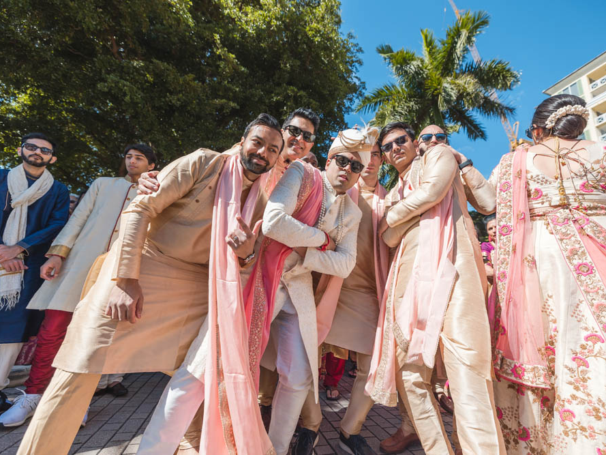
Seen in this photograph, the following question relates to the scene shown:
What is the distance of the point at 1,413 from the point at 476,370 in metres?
4.00

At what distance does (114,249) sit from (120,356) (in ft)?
2.15

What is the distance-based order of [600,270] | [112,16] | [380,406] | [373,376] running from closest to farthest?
[600,270], [373,376], [380,406], [112,16]

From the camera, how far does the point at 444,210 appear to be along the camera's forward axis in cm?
245

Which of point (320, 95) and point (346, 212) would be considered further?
point (320, 95)

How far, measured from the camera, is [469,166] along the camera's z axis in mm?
2707

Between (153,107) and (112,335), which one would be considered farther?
(153,107)

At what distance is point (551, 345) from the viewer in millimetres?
1868

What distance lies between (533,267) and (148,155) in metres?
4.04

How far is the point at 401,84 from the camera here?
14631 millimetres

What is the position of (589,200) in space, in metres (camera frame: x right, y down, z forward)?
(1.88, -0.18, 1.99)

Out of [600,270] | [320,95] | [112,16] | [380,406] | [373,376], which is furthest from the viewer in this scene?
[320,95]

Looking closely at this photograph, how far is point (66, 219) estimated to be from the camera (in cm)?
377

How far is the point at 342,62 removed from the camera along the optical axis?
9.63 meters

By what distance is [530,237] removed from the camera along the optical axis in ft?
6.95

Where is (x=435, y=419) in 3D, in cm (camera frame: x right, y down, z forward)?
(86, 124, 201)

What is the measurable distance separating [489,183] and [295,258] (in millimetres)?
1753

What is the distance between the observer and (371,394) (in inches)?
89.0

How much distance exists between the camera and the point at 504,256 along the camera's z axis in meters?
2.16

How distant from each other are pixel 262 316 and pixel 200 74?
8.93 meters

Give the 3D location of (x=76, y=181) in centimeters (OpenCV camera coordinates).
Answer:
(-769, -155, 1118)

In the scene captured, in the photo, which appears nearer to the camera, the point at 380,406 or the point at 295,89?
the point at 380,406

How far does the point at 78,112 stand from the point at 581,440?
11.5 metres
